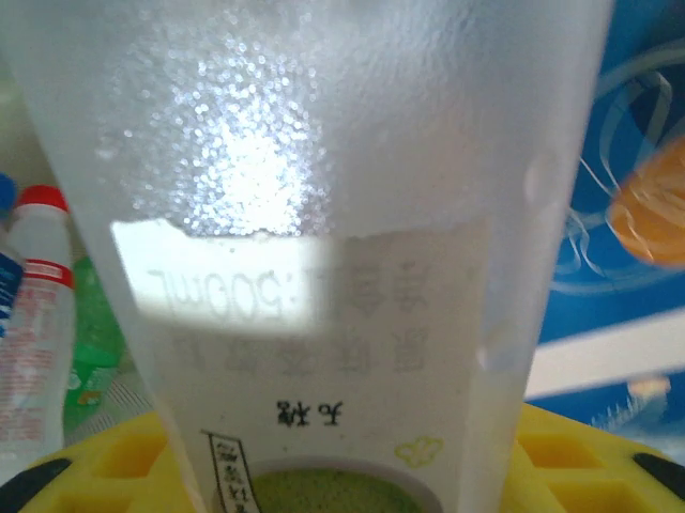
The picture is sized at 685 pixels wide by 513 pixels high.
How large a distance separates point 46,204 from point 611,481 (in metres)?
0.33

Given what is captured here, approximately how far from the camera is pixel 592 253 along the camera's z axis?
400 mm

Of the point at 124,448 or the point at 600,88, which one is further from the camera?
the point at 600,88

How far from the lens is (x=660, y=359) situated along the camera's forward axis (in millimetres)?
513

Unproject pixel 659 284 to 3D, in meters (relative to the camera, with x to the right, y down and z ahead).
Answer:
(0.320, 0.029, 0.421)

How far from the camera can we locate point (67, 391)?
281 mm

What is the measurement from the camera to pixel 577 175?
0.34 meters

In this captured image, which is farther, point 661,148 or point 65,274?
point 661,148

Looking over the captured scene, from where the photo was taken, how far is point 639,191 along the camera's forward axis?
346mm

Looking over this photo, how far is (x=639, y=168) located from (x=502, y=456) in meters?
0.36

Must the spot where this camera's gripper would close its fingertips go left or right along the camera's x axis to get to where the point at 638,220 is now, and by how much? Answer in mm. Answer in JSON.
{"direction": "right", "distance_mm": 259}

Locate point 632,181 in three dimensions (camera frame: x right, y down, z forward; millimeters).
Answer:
(235, -61, 339)

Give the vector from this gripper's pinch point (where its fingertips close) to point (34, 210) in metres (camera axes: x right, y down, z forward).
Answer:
(-0.199, -0.064, 0.173)

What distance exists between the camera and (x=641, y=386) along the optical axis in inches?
22.12

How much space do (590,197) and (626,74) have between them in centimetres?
10.5

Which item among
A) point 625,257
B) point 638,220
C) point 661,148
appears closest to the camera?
point 661,148

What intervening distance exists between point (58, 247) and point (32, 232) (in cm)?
1.6

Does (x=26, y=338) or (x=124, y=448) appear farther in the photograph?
(x=26, y=338)

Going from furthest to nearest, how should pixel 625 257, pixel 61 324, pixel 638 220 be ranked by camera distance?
pixel 625 257
pixel 638 220
pixel 61 324

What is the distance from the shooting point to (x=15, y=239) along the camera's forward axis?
0.799 ft

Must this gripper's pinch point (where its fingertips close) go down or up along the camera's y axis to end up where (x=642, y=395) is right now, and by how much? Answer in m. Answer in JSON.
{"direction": "down", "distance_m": 0.161}

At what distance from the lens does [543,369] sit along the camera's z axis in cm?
55.5

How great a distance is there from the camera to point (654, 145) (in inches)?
12.42

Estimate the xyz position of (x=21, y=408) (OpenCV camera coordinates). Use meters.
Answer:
(-0.167, 0.080, 0.217)

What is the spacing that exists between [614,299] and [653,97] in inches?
9.09

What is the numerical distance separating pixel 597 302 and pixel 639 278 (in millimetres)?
49

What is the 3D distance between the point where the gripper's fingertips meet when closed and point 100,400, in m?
0.29
